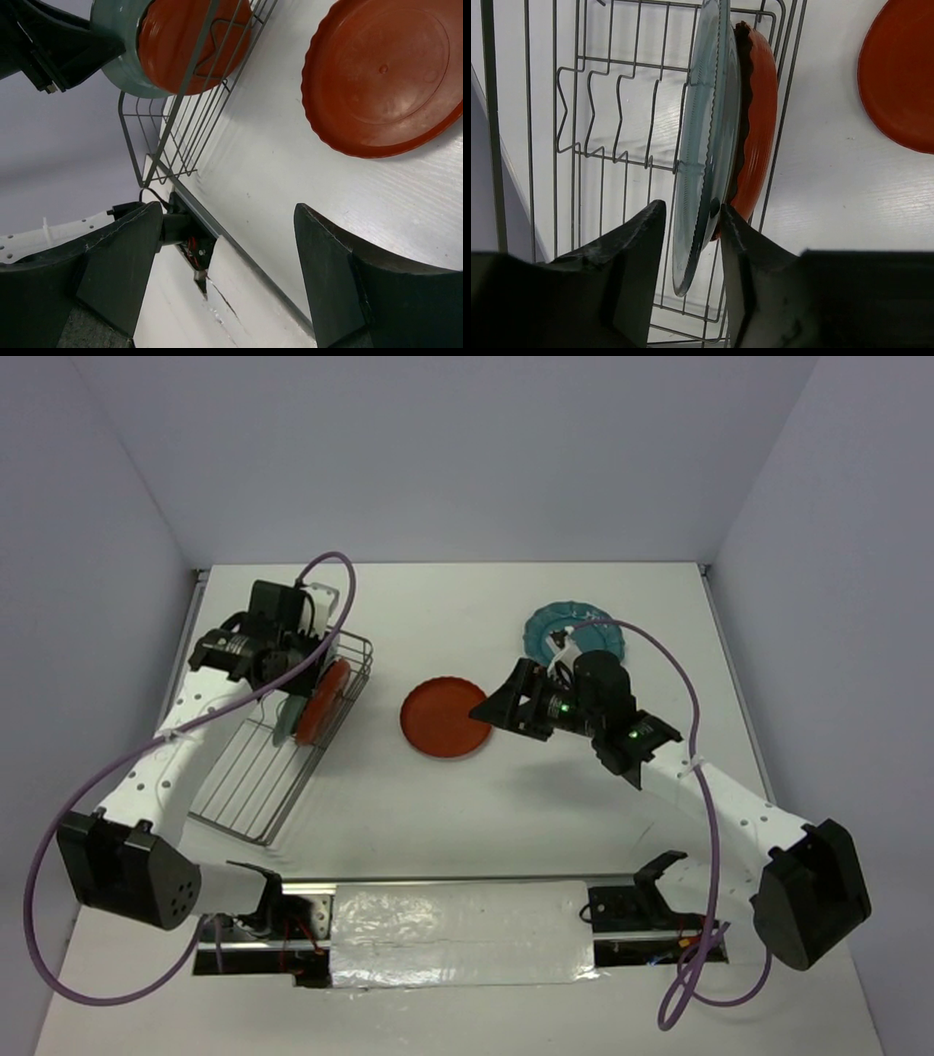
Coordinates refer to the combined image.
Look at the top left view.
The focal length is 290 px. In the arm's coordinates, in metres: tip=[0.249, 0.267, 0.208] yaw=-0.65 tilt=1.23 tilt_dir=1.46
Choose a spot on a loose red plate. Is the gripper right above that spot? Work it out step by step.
Loose red plate: pixel (387, 79)
Where the gripper would land: (402, 202)
Offset right in the picture ≈ -0.007 m
Offset up in the picture ≈ 0.114 m
Picture right, in the arm's axes = (cos(yaw), sin(yaw)) = (cos(-0.65), sin(-0.65)) = (0.796, -0.605)
Picture up, in the arm's axes = (-sin(yaw), cos(yaw)) = (0.605, 0.796)
Move = offset right × picture right + offset up × picture up = -0.007 × (0.796, -0.605) + 0.114 × (0.605, 0.796) = (0.063, 0.095) m
New position = tip + move = (0.249, 0.267) + (0.063, 0.095) = (0.312, 0.362) m
Distance to move = √(0.063² + 0.095²) = 0.114 m
Lined up (within 0.02 m)? 0.114 ≥ 0.02, so no
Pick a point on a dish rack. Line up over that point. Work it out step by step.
Dish rack: pixel (195, 123)
Where the gripper would land: (402, 202)
Offset right in the picture ≈ -0.381 m
Offset up in the picture ≈ 0.146 m
Picture right, in the arm's axes = (cos(yaw), sin(yaw)) = (cos(-0.65), sin(-0.65)) = (0.796, -0.605)
Picture up, in the arm's axes = (-sin(yaw), cos(yaw)) = (0.605, 0.796)
Move = offset right × picture right + offset up × picture up = -0.381 × (0.796, -0.605) + 0.146 × (0.605, 0.796) = (-0.215, 0.347) m
New position = tip + move = (0.249, 0.267) + (-0.215, 0.347) = (0.034, 0.614) m
Distance to move = √((-0.215)² + 0.347²) = 0.408 m
Lined up already (within 0.02 m)? 0.408 ≥ 0.02, so no
